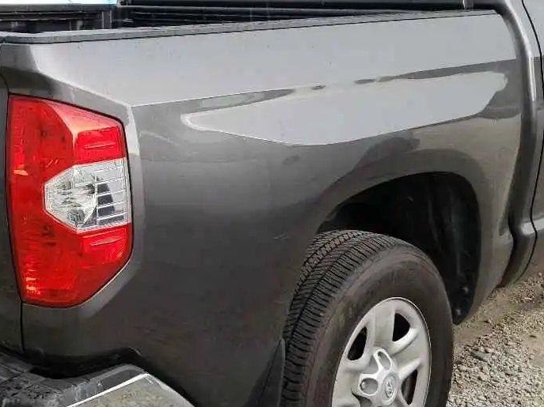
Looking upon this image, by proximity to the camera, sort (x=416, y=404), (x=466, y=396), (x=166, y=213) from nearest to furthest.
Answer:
(x=166, y=213) < (x=416, y=404) < (x=466, y=396)

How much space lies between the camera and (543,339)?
402 centimetres

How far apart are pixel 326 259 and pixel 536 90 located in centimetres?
107

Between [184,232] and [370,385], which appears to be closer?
[184,232]

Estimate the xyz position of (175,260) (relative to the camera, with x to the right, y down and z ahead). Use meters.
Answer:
(-0.20, 0.12, 1.87)

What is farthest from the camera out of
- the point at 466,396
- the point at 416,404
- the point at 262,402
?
the point at 466,396

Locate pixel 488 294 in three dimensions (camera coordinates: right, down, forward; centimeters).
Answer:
(71, 30, 313)

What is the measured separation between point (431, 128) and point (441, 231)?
511 mm

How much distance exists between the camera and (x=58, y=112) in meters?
1.67

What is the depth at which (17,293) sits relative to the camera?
5.81 feet

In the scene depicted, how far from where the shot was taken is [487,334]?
13.3ft

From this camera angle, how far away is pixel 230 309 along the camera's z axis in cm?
202

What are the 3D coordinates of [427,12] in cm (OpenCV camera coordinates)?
(47, -59, 285)

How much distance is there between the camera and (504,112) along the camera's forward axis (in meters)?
2.85

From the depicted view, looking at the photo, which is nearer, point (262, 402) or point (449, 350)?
point (262, 402)

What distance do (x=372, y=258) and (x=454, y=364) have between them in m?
1.40

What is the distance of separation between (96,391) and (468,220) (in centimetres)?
151

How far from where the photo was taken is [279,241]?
2.09 m

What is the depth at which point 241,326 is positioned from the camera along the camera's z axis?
2054 millimetres

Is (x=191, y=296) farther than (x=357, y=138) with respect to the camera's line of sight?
No

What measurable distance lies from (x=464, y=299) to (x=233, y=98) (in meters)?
1.36

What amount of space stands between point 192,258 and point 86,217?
0.27 meters

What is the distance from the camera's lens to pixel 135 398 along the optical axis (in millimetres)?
1865
